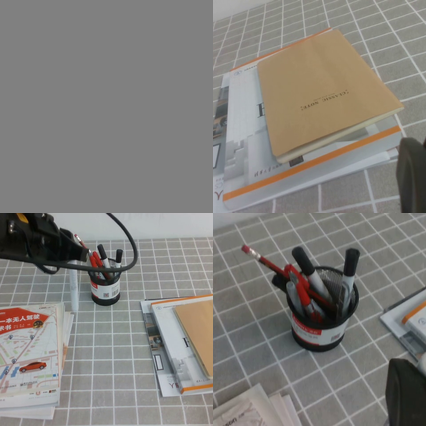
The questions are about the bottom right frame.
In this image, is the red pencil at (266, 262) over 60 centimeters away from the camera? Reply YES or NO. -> NO
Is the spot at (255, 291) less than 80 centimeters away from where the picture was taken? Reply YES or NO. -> YES
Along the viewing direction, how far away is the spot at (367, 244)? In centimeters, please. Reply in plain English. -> I'd estimate 50.9 centimeters.
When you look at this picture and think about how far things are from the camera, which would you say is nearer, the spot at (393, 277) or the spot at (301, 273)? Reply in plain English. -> The spot at (301, 273), it seems.
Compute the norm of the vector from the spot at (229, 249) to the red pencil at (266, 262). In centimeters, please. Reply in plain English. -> It's about 23.2 centimeters.
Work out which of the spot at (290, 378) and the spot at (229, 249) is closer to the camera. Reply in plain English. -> The spot at (290, 378), I think.
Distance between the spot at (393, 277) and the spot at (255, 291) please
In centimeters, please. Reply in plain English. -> About 23.9 centimeters.
